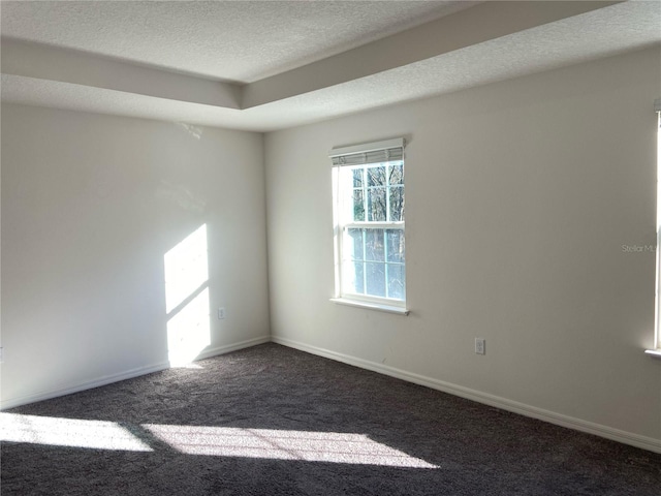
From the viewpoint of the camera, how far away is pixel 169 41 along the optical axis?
2.97 m

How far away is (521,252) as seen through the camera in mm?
3320

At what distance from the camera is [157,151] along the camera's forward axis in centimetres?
443

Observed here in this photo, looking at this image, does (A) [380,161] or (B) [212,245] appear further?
(B) [212,245]

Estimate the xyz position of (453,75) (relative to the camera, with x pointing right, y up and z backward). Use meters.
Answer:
(0.78, 1.08, -3.19)

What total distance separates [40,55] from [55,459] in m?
2.37

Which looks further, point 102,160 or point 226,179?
point 226,179

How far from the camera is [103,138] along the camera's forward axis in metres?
4.10

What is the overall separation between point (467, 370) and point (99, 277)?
9.75 feet

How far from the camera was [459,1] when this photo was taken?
8.45ft

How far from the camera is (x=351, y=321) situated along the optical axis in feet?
14.8

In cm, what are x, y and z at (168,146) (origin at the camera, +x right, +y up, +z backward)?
(-144, 90, -451)

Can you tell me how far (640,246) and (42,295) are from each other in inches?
159

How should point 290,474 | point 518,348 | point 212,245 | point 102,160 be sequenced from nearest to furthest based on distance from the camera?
point 290,474 → point 518,348 → point 102,160 → point 212,245

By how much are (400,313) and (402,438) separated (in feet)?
3.96

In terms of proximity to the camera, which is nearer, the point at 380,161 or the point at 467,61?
the point at 467,61

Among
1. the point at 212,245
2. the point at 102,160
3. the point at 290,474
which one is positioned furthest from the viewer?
the point at 212,245

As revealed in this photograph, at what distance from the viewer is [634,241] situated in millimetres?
2822

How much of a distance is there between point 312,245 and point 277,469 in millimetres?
2460

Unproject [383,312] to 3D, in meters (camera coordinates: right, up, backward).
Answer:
(0.44, -0.54, -4.23)

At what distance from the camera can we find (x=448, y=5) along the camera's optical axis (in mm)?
2615

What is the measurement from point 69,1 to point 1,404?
9.38 feet

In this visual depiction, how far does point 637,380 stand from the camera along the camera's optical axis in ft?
9.32
